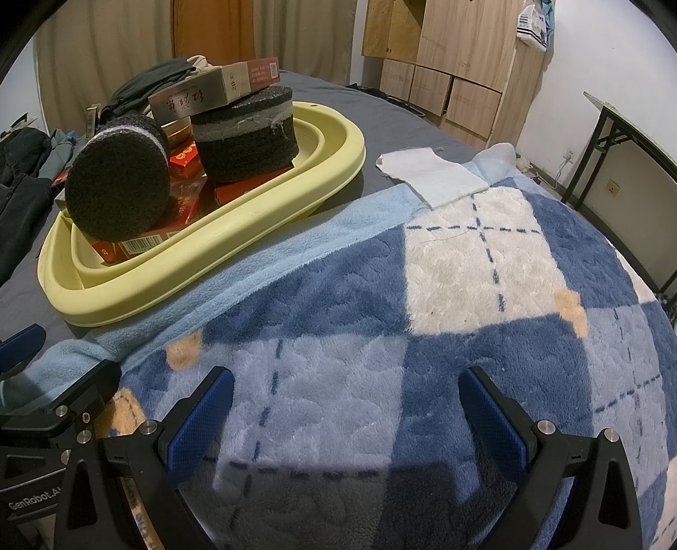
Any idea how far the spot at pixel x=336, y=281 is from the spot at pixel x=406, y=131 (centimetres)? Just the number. 23
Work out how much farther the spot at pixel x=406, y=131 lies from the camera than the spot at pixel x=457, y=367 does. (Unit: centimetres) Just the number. 17
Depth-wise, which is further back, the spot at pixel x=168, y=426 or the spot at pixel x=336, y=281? spot at pixel x=336, y=281
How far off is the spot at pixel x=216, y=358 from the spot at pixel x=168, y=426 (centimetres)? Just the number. 5
